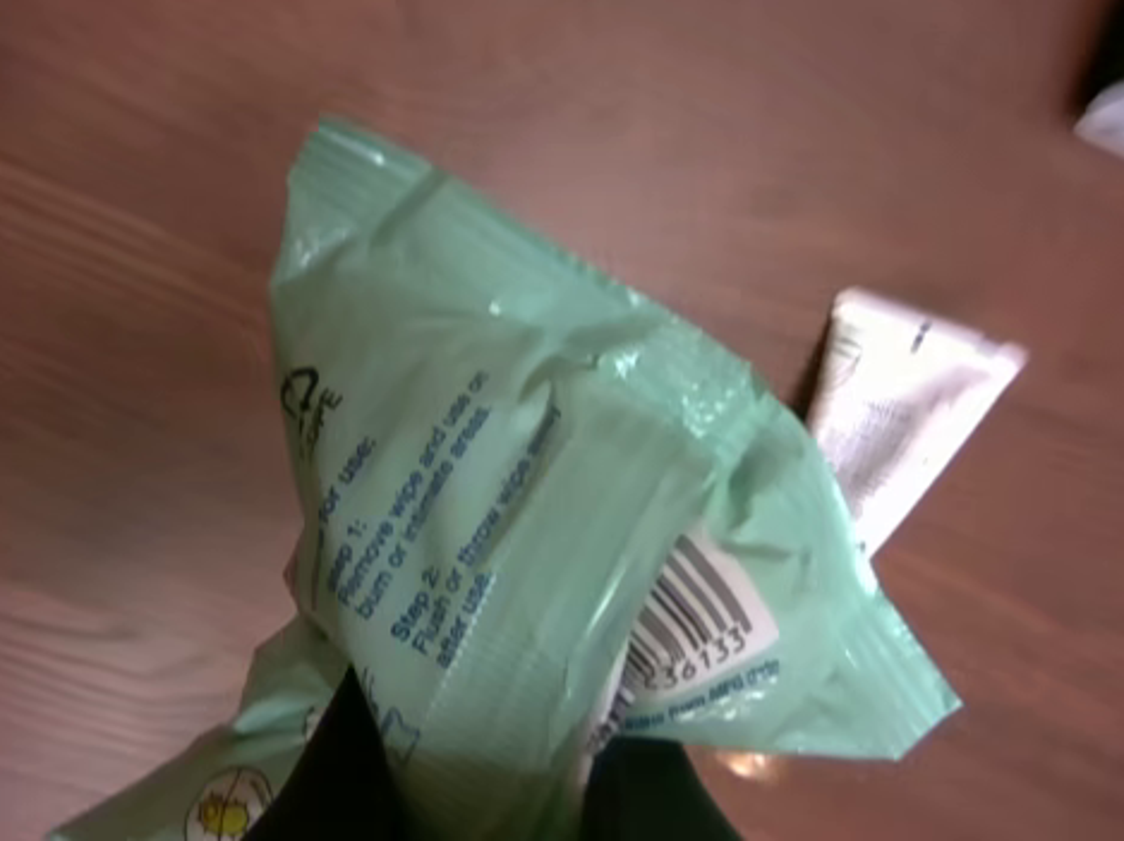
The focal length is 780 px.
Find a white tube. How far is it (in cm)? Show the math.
Pixel: (916, 374)
Opposite edges: (826, 360), (951, 456)
Size in the image = sqrt((951 - 826)**2 + (456 - 360)**2) = 158 px
True size ~ 6.7 cm
Distance = focal length * true size / size in the image = 780 * 6.7 / 158 = 33.1 cm
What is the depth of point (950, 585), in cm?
39.9
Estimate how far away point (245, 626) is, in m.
0.35
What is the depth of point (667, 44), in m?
0.34
